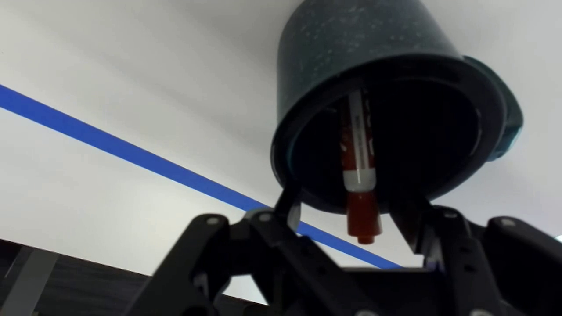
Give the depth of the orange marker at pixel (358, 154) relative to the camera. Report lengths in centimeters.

15.9 cm.

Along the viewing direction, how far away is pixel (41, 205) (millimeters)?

334 mm.

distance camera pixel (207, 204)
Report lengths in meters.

0.339 m.

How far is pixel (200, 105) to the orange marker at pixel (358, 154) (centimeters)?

13.1 cm.

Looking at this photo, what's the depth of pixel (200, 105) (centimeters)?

23.7 cm.

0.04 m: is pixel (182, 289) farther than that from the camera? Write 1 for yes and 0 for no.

1

